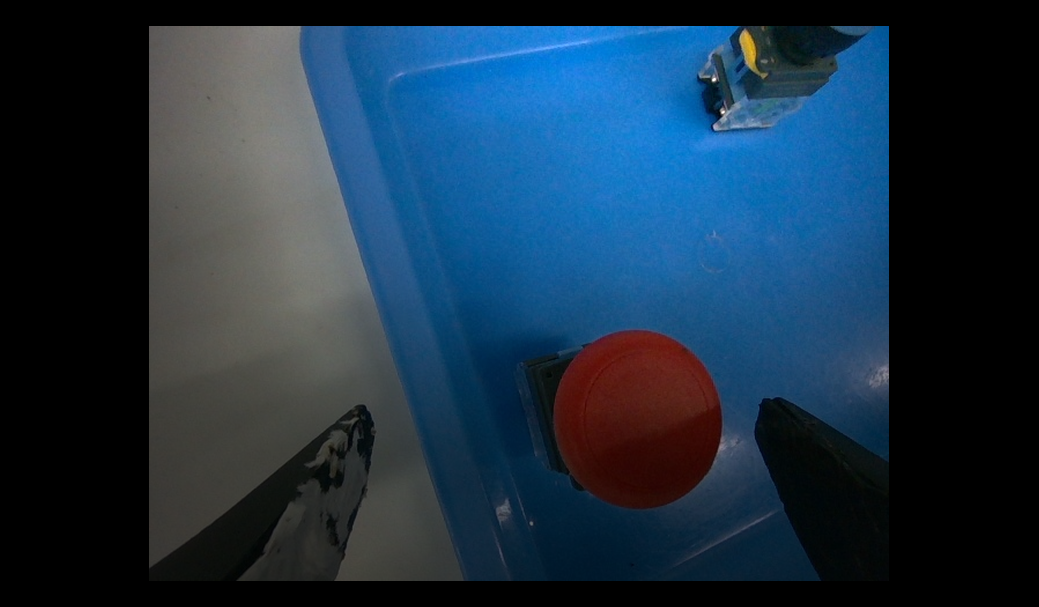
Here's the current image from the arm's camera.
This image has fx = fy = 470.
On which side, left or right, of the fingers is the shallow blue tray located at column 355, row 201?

Left.

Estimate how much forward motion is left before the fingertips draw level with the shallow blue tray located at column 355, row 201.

2.6 in.

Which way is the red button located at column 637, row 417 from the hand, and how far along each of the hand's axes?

Right: 0.6 in, up: 0.1 in and back: 0.0 in.

